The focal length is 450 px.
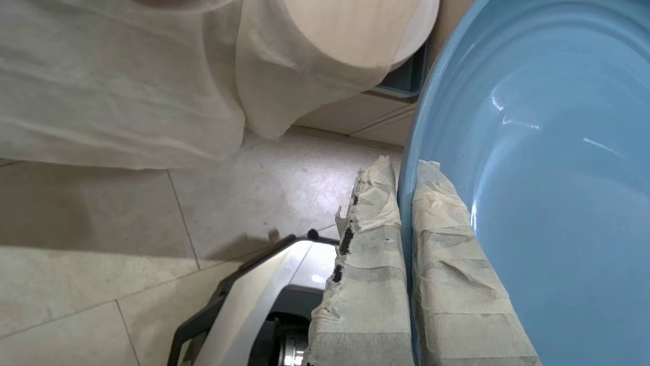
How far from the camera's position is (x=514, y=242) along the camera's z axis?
0.511 feet

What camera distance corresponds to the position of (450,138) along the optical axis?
5.75 inches

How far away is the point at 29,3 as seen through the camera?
0.540 m

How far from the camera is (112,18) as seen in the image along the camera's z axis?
557 millimetres

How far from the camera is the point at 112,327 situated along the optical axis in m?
0.968

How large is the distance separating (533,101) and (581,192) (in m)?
0.040

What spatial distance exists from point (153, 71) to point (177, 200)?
1.435ft

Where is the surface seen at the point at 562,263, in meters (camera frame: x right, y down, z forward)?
(0.090, 0.030, 0.159)

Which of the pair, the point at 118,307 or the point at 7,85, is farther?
the point at 118,307

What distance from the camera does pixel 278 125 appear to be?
860 millimetres

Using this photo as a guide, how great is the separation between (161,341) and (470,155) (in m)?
1.002

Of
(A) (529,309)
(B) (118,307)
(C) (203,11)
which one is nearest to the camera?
(A) (529,309)

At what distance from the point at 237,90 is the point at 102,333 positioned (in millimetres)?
621

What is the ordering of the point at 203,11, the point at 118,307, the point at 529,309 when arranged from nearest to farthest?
the point at 529,309
the point at 203,11
the point at 118,307

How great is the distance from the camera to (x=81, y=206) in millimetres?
955

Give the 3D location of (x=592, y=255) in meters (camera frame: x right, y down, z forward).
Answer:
(0.103, 0.028, 0.162)

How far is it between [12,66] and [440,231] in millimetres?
670

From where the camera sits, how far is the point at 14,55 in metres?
0.593

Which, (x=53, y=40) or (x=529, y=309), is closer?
(x=529, y=309)

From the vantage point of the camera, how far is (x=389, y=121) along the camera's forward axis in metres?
0.869

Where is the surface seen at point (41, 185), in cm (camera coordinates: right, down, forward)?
(-55.9, 0.6, 93.5)

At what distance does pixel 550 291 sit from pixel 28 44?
646 millimetres

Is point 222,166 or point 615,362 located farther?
point 222,166
